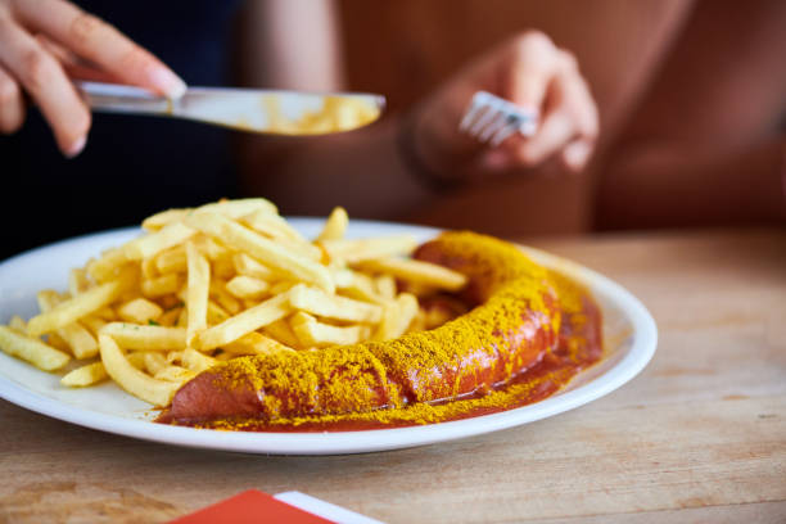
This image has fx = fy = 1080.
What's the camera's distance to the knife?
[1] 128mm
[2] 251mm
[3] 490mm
[3]
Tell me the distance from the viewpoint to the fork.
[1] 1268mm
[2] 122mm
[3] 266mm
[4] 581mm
[4]
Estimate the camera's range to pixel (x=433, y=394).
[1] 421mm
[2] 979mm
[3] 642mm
[1]
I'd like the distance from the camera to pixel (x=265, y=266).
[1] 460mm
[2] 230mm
[1]
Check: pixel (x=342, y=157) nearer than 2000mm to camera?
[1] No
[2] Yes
[2]
